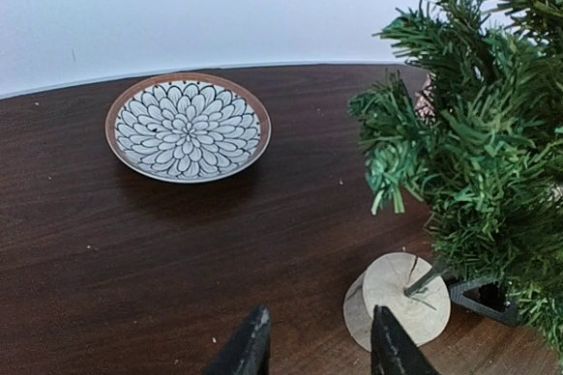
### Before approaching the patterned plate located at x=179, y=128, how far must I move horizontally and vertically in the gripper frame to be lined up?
left by 183 millimetres, then down by 46 millimetres

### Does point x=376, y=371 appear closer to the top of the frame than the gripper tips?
no

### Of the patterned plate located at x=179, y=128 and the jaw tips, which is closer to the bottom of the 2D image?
the jaw tips

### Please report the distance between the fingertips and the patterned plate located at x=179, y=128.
361 millimetres

